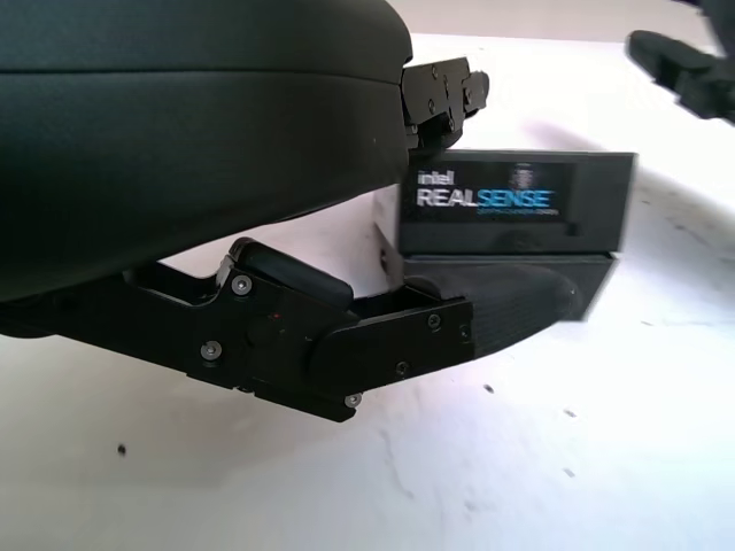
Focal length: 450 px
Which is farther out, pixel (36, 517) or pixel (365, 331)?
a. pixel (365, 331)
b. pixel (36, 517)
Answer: b. pixel (36, 517)
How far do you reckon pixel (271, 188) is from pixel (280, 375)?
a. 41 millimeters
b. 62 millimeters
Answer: a. 41 millimeters
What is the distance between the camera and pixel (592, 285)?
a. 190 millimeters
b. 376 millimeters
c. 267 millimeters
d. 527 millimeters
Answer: a. 190 millimeters
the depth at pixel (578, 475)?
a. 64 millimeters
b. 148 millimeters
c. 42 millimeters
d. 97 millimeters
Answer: b. 148 millimeters
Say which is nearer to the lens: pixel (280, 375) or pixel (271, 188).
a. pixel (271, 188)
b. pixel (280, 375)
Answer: a. pixel (271, 188)
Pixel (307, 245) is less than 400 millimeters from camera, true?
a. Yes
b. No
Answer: a. Yes
